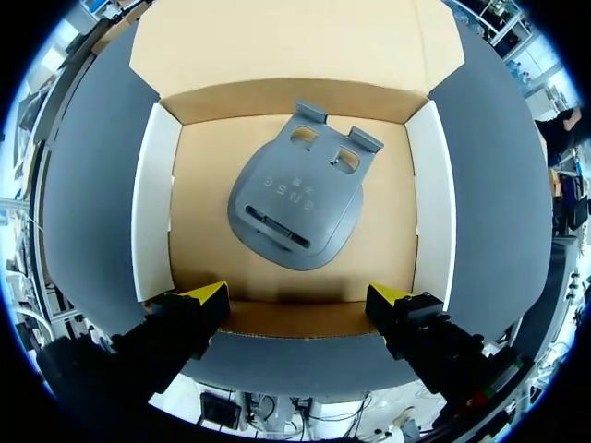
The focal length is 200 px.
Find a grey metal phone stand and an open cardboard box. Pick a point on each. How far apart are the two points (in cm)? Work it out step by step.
Grey metal phone stand: at (296, 197), depth ~ 10.0 cm
Open cardboard box: at (155, 204), depth ~ 11.2 cm
Offset in the image plane ~ 10.0 cm
Depth offset = 11.2 - 10.0 = 1.2 cm
Straight-line distance = sqrt(offset in the image plane**2 + depth offset**2) = sqrt(10.0**2 + 1.2**2) = 10.1 cm
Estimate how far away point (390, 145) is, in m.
0.124
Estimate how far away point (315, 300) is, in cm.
12.2
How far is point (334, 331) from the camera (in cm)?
8.6
